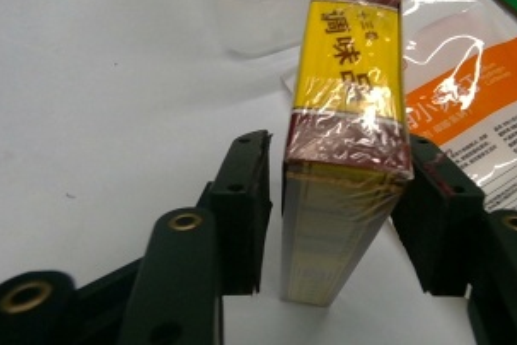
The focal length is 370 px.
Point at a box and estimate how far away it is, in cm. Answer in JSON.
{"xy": [347, 122], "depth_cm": 7.0}
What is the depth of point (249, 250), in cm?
7.8
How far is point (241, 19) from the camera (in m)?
0.213
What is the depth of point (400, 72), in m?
0.078
